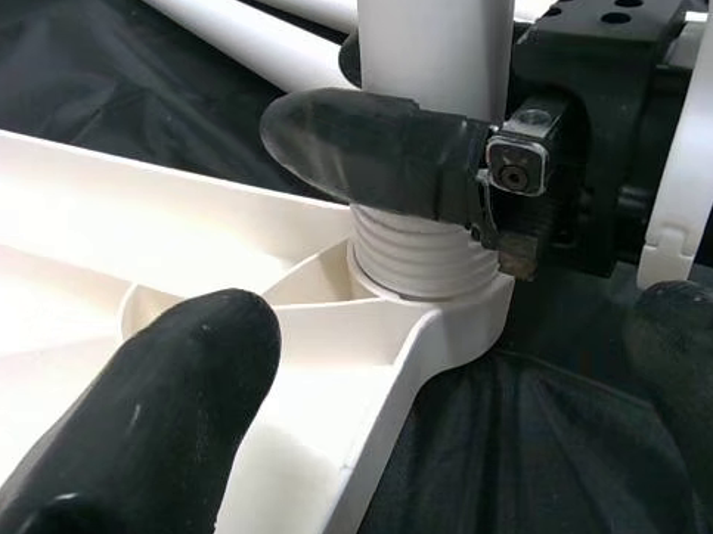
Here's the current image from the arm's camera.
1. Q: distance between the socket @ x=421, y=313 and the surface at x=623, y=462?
approximately 68 mm
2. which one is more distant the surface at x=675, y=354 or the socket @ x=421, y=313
the socket @ x=421, y=313
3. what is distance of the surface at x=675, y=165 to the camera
approximately 101 mm
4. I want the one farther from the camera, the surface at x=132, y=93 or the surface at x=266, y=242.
the surface at x=132, y=93
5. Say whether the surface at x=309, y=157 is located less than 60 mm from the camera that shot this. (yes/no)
no
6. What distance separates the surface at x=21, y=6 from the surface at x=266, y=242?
approximately 323 mm
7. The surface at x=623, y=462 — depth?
approximately 152 mm
